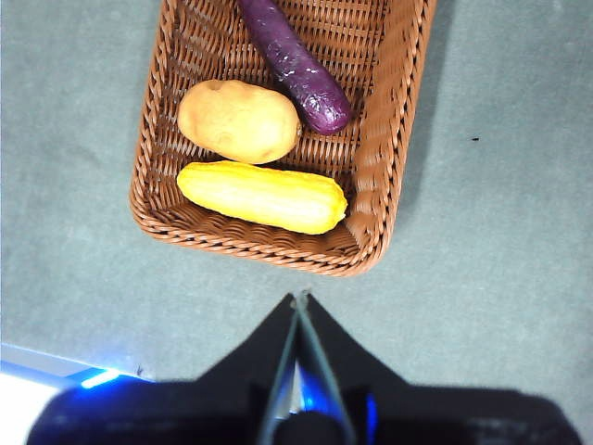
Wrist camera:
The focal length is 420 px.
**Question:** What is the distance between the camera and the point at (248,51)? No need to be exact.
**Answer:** Approx. 0.36 m

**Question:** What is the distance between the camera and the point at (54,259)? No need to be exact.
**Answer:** Approx. 0.38 m

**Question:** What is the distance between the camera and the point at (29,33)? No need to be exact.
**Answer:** Approx. 0.38 m

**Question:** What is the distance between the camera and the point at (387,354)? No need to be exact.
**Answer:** Approx. 0.35 m

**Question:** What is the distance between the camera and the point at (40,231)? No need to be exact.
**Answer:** Approx. 0.38 m

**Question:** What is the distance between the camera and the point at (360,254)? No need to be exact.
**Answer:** Approx. 0.29 m

